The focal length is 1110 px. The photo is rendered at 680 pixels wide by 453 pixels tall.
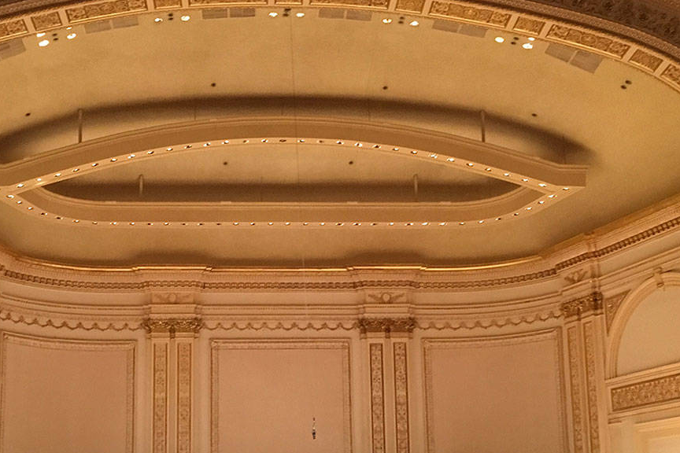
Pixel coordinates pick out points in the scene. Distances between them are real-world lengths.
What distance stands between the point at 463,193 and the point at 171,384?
5639 mm

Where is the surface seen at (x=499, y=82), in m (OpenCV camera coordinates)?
(2.09, -1.89, 14.80)

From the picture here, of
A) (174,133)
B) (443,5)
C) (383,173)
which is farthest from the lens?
(383,173)

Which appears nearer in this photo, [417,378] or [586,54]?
[586,54]

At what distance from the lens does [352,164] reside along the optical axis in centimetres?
1741

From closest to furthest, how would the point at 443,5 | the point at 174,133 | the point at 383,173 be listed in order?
the point at 443,5 → the point at 174,133 → the point at 383,173

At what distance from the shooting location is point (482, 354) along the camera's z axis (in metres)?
18.5

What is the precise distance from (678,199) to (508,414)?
4953 millimetres

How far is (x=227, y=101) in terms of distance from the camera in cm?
1537

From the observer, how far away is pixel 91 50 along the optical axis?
542 inches

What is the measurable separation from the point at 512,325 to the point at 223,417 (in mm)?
5000

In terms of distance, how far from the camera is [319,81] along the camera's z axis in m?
14.8

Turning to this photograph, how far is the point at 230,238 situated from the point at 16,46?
6341 millimetres

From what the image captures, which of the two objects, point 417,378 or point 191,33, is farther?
point 417,378

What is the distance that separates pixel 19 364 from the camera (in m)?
17.2

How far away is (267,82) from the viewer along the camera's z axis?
1484 centimetres

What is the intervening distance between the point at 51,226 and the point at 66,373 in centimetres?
239

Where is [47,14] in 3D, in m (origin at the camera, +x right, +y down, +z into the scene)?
(-3.07, -2.23, 11.65)

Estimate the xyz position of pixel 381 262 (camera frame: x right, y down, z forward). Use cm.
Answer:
(70, 60, 1880)

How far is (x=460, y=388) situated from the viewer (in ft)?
60.2

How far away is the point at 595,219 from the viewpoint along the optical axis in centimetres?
1731

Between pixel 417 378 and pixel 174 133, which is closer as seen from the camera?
pixel 174 133

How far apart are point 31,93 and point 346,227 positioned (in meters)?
6.02
